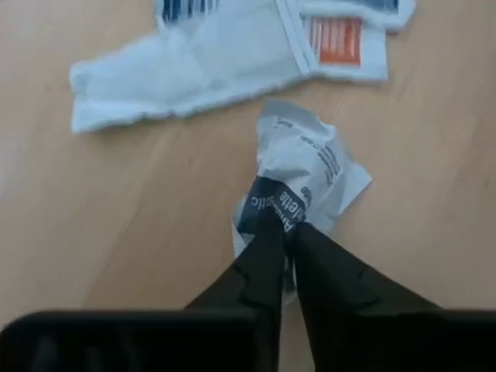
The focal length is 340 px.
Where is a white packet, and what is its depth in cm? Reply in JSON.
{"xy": [228, 56], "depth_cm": 11.7}
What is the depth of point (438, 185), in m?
0.111
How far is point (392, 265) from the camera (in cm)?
10.5
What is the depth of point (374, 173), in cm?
11.0
